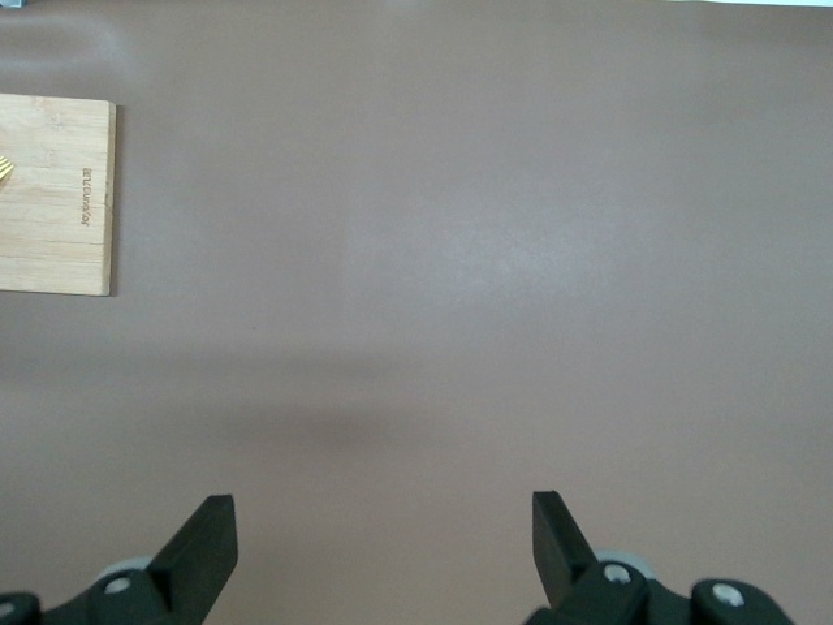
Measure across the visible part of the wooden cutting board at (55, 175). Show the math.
Actual size: about 23.6 cm
Opposite edges: (51, 292), (58, 98)
Size in pixels = sqrt((58 - 51)^2 + (292 - 98)^2) = 194 px
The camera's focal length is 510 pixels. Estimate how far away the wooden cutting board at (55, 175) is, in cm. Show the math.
Depth = focal length * actual size / size in pixels = 510 * 23.6 / 194 = 62.0 cm
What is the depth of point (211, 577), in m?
0.132
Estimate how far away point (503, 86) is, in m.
0.617
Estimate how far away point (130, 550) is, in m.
0.651
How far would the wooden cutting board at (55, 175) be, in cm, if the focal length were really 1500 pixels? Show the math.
Depth = focal length * actual size / size in pixels = 1500 * 23.6 / 194 = 182.5 cm
